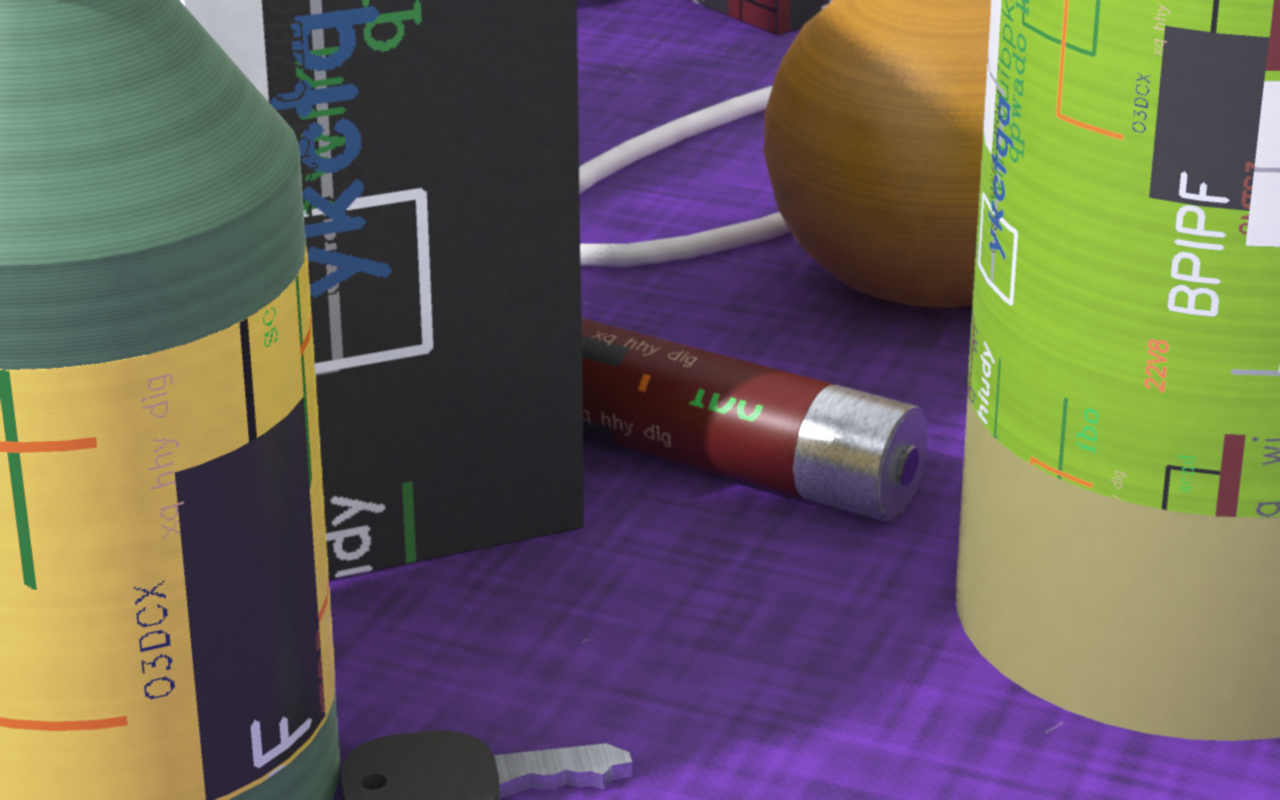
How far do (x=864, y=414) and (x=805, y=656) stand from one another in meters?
0.051

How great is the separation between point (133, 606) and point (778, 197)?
0.218 metres

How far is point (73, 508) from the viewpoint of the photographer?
34.9cm

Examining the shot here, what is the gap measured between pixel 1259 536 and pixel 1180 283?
43 millimetres

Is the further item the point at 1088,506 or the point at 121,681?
the point at 1088,506

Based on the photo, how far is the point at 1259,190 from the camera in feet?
1.226

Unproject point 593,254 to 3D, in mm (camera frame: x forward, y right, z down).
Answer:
(566, -10, -31)

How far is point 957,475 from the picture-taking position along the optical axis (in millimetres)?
490

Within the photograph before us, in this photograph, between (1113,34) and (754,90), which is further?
(754,90)

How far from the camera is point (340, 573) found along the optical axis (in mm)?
458

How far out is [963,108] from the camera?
0.510m

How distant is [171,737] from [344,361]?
9.0 cm

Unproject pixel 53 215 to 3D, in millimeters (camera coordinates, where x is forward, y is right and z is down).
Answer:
(334, -72, -23)

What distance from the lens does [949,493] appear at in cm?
48.5

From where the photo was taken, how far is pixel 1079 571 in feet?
1.352

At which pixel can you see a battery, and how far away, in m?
(752,422), 0.475 m

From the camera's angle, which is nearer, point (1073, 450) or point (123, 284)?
point (123, 284)

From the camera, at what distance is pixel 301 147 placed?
16.57 inches
